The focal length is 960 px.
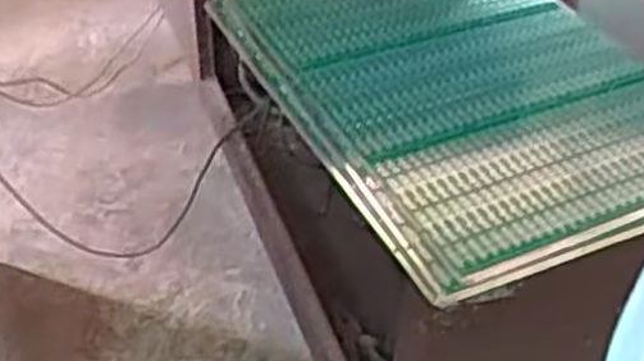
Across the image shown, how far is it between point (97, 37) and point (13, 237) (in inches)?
30.28

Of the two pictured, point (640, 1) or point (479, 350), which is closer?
point (479, 350)

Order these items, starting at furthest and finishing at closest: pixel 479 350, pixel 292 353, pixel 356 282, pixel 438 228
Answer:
pixel 292 353
pixel 356 282
pixel 479 350
pixel 438 228

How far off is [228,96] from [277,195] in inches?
11.30

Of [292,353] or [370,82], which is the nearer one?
[370,82]

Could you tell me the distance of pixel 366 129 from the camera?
0.77 metres

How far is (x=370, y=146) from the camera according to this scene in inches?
29.97

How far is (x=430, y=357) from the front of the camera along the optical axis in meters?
0.80

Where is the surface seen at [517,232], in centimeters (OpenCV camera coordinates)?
(14.0, 3.7, 69.1)

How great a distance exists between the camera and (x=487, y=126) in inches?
31.21

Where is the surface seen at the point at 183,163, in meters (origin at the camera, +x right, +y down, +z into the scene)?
(-0.321, -0.040, 2.236)

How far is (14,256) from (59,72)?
2.008ft

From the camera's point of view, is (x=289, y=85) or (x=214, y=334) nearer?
(x=289, y=85)

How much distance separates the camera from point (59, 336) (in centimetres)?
177.8

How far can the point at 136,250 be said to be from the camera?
1.97 meters

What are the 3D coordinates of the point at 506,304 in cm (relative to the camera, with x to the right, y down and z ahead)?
(14.6, 9.7, 76.7)

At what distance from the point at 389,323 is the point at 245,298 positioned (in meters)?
0.71

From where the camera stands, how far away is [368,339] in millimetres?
1179

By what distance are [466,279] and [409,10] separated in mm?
337

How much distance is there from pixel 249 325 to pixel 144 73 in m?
0.80

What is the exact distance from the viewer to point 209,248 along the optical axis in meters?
1.99

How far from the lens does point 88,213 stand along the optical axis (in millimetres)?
2036

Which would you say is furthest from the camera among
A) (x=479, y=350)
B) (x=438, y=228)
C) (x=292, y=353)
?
(x=292, y=353)
